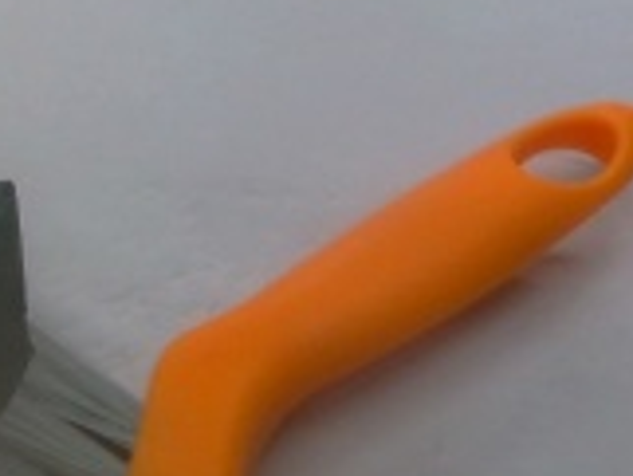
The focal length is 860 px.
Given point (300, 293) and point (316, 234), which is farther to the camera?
point (316, 234)

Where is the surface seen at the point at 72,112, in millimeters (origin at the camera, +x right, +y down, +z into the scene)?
(-55, -29, 189)

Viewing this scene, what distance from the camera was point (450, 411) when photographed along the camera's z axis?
0.149 m

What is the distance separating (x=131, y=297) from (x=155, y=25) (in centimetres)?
8.4

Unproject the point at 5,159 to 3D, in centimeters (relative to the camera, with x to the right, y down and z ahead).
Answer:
(-6.6, -1.7, 17.8)

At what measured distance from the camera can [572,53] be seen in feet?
0.708

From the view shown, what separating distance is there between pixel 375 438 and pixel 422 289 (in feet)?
0.086

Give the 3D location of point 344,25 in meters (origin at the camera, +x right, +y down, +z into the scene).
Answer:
(0.007, -0.055, 0.217)

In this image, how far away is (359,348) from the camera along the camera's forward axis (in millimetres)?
146

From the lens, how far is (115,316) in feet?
0.510

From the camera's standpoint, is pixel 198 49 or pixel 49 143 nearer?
pixel 49 143

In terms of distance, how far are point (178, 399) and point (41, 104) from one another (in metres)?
0.095

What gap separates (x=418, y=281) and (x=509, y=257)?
0.063 feet

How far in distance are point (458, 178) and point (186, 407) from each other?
70mm

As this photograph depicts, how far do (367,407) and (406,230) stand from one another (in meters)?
0.032

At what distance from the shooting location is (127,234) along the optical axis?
0.168 meters

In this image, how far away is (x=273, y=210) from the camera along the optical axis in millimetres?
174

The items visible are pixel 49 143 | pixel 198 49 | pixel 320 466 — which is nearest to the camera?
pixel 320 466

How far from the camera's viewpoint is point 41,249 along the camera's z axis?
0.164m

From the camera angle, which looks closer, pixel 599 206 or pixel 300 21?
pixel 599 206

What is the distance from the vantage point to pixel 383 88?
20.2 cm

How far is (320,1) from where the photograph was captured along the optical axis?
0.223 metres

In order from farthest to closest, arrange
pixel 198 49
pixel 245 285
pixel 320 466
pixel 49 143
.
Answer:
pixel 198 49 > pixel 49 143 > pixel 245 285 > pixel 320 466
